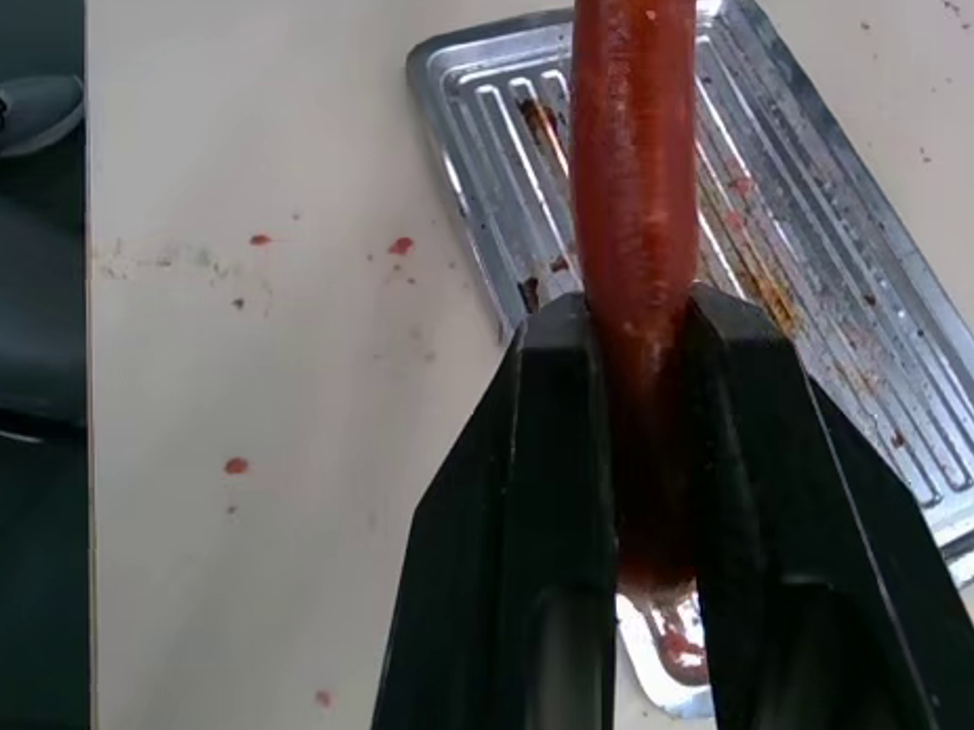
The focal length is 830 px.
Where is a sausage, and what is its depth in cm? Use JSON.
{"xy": [634, 93], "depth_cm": 9.5}
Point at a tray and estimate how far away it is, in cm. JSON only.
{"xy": [806, 240], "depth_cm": 28.0}
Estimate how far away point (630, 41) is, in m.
0.097
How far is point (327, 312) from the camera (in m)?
0.249
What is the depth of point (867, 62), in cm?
32.9
